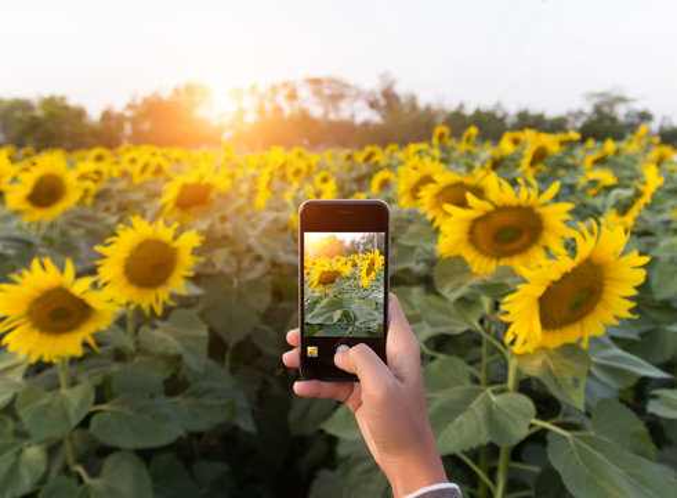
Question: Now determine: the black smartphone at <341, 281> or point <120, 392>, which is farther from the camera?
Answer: Point <120, 392>

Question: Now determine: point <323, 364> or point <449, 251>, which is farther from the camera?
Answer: Point <449, 251>

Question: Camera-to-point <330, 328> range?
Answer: ~20.1 in

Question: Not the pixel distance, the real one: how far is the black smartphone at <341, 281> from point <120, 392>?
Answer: ~13.3 in

